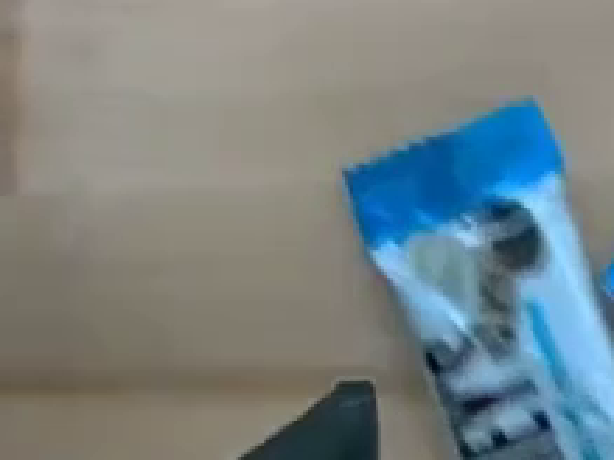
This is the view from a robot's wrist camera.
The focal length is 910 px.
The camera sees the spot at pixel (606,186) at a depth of 5 in.
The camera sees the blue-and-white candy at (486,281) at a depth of 5 in.
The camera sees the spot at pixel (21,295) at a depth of 6 in.
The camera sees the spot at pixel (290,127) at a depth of 6 in.
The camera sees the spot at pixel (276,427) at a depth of 6 in.
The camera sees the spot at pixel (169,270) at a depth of 6 in.
